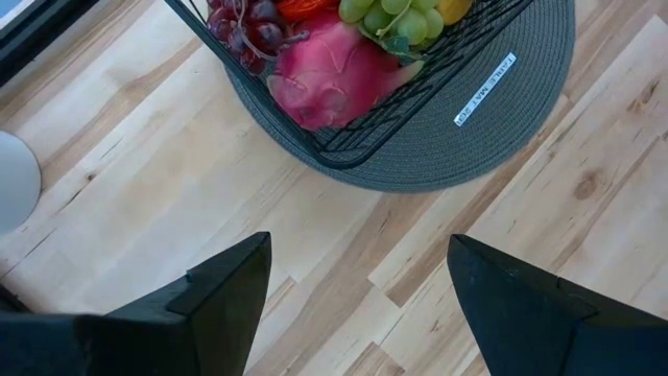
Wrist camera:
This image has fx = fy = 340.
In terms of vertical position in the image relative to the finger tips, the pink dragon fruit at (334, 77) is further up.
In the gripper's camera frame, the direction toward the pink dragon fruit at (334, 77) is up.
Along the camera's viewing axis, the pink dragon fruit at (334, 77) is 9.5 inches out.
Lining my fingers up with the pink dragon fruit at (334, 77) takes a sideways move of 0.5 inches to the left.
